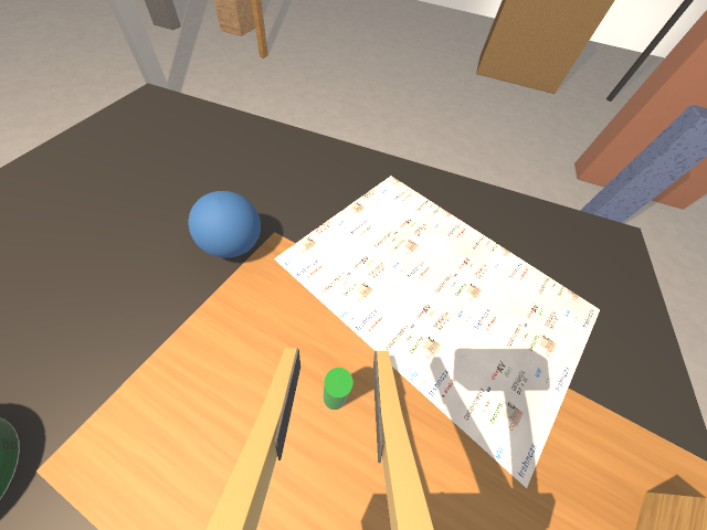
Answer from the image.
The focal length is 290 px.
### how far forward along the approach axis is the ball relative to the finger tips
I need it in cm.
It's 15.6 centimeters.

### Left or right: which way must the jaws travel to line up with the ball?
I'm going with left.

### would 9 centimeters of forward travel leave the gripper short of the sheet of paper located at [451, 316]
Yes.

### find the forward offset of the cylinder located at [337, 388] from the fingertips along the gripper's axis
I need it in cm.
It's 4.0 centimeters.

### Which way is the sheet of paper, left or right of the gripper jaws?
I'm going with right.

### Where does the spot at [528, 245] sit, left or right, with respect to the gripper?
That's right.

### By how much, and which way, is the spot at [208, 351] off to the side of the gripper, in cm?
Just about 12.2 centimeters left.

